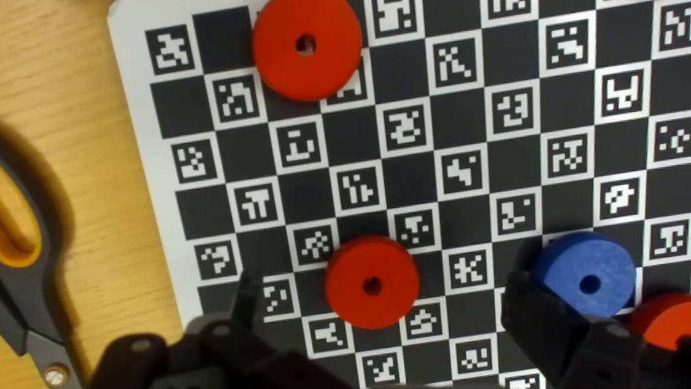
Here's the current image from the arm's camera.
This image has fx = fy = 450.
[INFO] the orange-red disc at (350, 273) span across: 3.6 centimetres
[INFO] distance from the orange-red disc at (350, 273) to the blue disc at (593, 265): 9.3 centimetres
